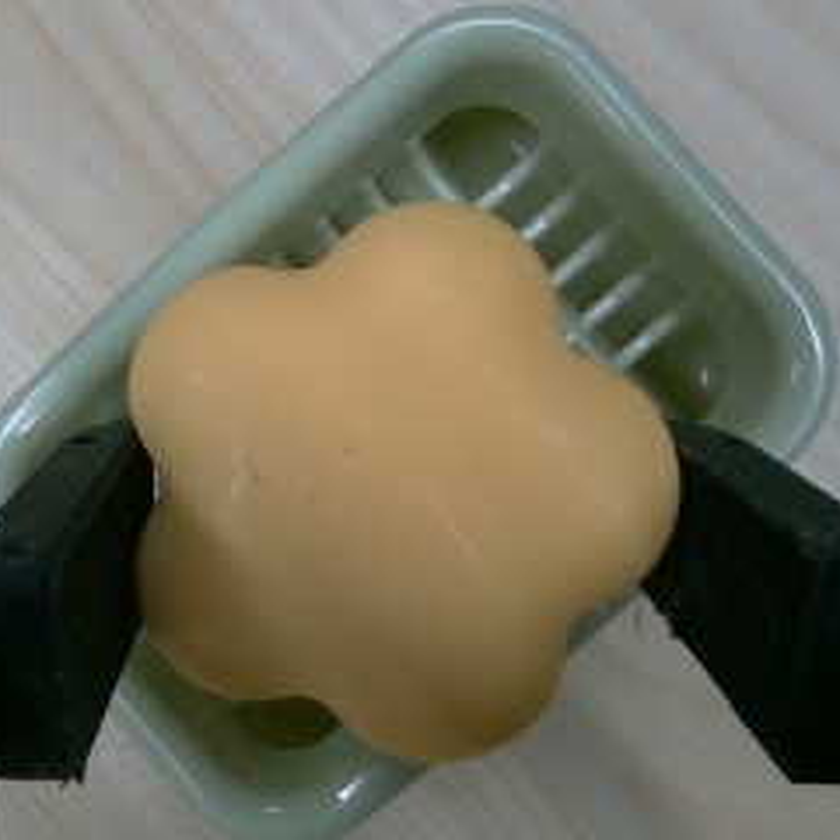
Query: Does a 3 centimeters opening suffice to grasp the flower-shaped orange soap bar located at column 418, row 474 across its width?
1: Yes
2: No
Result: 2
